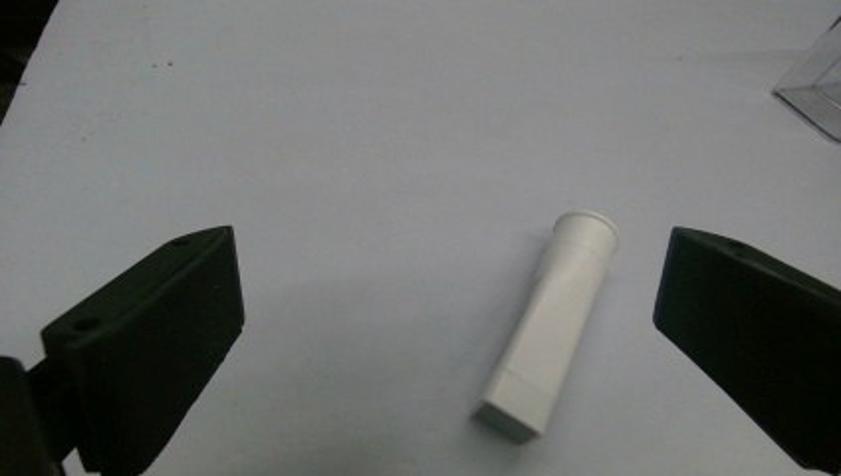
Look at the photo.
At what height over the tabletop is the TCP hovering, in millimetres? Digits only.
59
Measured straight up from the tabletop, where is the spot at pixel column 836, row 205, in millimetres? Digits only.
0
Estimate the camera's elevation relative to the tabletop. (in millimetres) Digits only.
147
